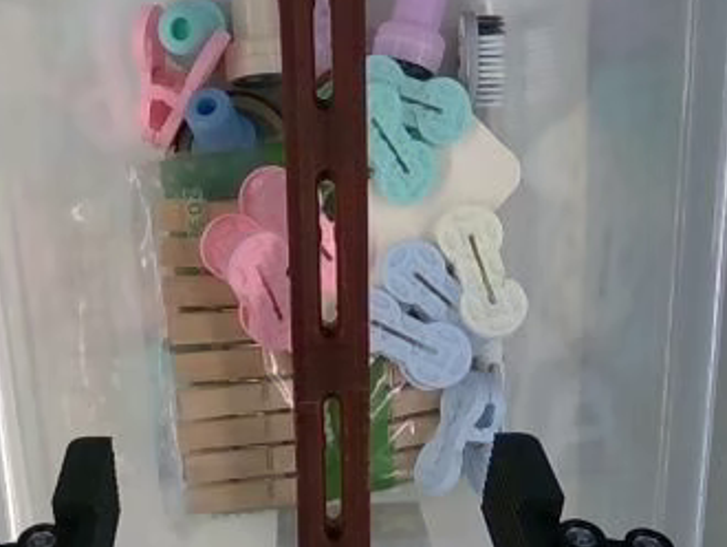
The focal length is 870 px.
Q1. Please estimate how far point 278,440 lies from point 611,349. Answer in centimeters.
A1. 15.8 cm

Q2. Estimate how far from the lens point 380,23 is. Answer in centimeters.
A2. 38.1 cm

Q3. please estimate depth for point 122,188
Answer in centimeters.
A3. 37.6 cm

Q4. how far between point 655,329 and point 239,27
Answer in centimeters.
A4. 22.7 cm

